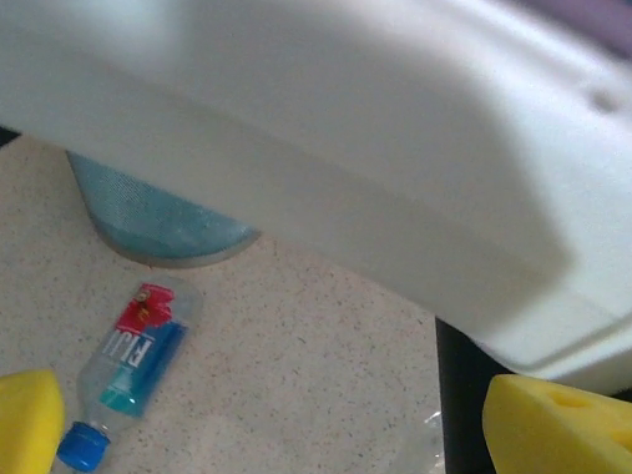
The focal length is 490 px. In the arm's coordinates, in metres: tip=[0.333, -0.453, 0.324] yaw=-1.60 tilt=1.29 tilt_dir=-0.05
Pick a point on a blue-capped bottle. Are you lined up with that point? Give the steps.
Blue-capped bottle: at (135, 366)
Going straight down, the gripper lands: below the picture
Offset right in the picture ≈ -0.084 m
Offset up in the picture ≈ 0.148 m
Picture right, in the arm's axes = (cos(yaw), sin(yaw)) = (cos(-1.60), sin(-1.60)) = (-0.029, -1.000)
Picture up, in the arm's axes = (-sin(yaw), cos(yaw)) = (1.000, -0.029)
Move = offset right * picture right + offset up * picture up = -0.084 * (-0.029, -1.000) + 0.148 * (1.000, -0.029) = (0.150, 0.080) m
Target = tip + move = (0.333, -0.453) + (0.150, 0.080) = (0.483, -0.373) m
Length of the move = sqrt(0.150^2 + 0.080^2) = 0.170 m
Lined up (within 0.02 m)? 0.170 >= 0.02, so no
